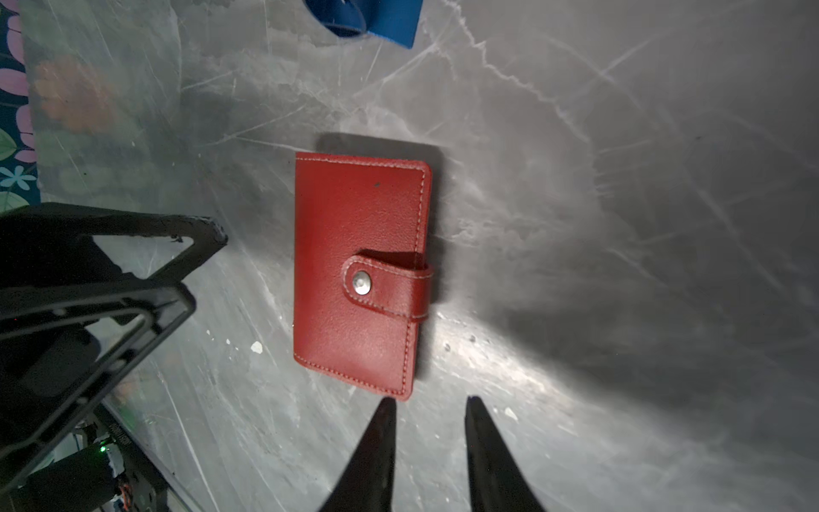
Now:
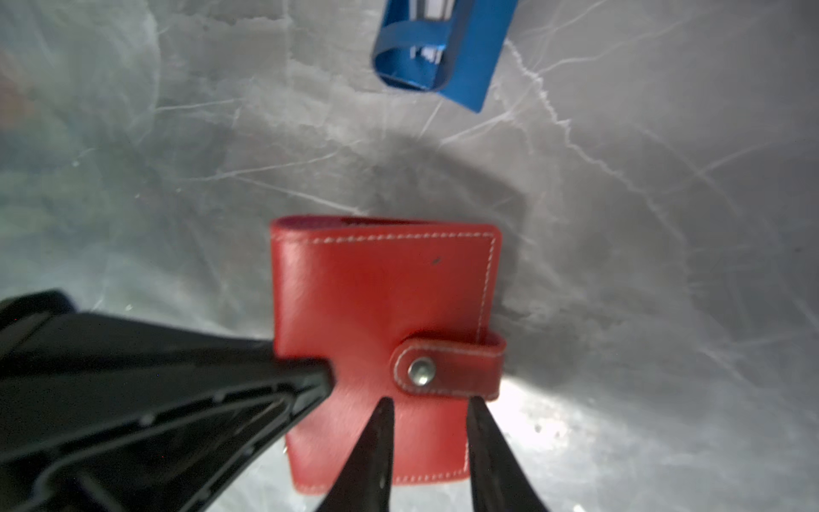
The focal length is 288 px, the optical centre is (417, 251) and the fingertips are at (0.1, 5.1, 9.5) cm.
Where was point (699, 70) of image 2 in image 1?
out of view
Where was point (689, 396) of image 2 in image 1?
[600, 297]
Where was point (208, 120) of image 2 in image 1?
[216, 92]
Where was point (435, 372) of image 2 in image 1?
[370, 285]
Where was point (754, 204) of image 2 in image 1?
[652, 98]
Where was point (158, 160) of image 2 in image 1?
[185, 132]
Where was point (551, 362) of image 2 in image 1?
[480, 274]
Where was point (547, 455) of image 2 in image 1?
[481, 363]
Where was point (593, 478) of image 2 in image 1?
[520, 381]
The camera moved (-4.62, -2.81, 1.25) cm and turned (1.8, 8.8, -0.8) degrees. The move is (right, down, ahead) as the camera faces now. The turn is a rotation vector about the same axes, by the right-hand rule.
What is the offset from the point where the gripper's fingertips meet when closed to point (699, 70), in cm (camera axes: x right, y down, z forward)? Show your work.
In image 1: out of view, so can't triangulate
Depth by eye ≈ 9.3 cm
Right of the camera ≈ 9.2 cm
Down from the camera ≈ -5.5 cm
Offset = (right, down, depth) - fingertips = (9.2, -5.5, 9.3) - (0.1, 5.1, 9.5) = (9.1, -10.6, -0.2) cm
Would closing now pinch that exact spot? no
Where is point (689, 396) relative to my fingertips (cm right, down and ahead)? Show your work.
In image 1: (600, 297)
Lens distortion: small
Corrected for the turn = (600, 297) rotated by (-1.8, -8.8, 0.8) degrees = (543, 304)
Shift in x = 543 - 689 = -146 px
Pixels from centre = 543 - 417 = 126 px
Depth = (focal length · move right - pixels from centre · move ahead) / shift = (288 · (-4.62) - 126 · 1.25) / (-146) = (-1330.56 - 157.5) / (-146) = -1488.06 / (-146) = 10.2 cm
Right of the camera ≈ 9.7 cm
Down from the camera ≈ 4.8 cm
Offset = (right, down, depth) - fingertips = (9.7, 4.8, 10.2) - (0.1, 5.1, 9.5) = (9.6, -0.3, 0.7) cm
Would closing now pinch that exact spot? no
